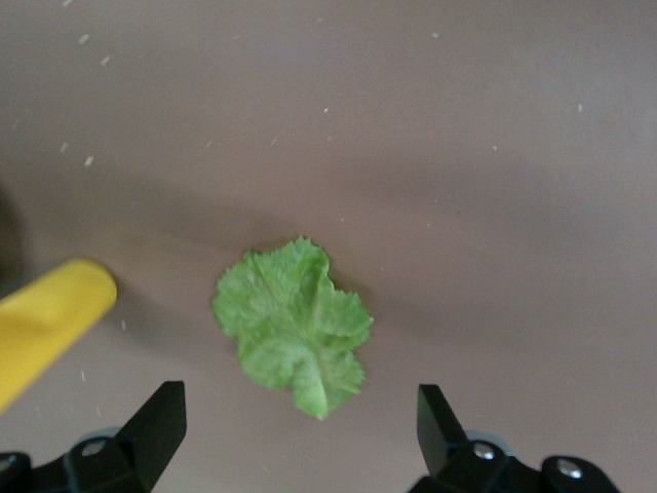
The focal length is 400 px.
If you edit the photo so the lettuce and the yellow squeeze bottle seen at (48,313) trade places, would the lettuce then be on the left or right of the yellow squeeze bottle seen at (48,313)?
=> Left.
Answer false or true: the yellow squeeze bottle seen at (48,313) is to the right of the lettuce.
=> False.
